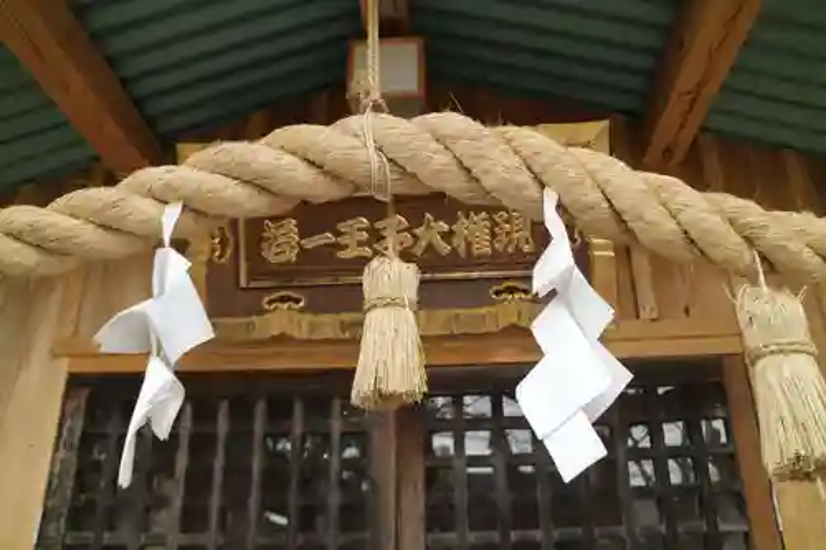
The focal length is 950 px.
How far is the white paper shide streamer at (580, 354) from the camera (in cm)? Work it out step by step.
Endpoints: (545, 188), (569, 480)
True size ≈ 28.7 cm
Size in pixels = sqrt((569 - 545)^2 + (480 - 188)^2) = 293 px
Depth = focal length * true size / size in pixels = 950 * 28.7 / 293 = 93.1 cm
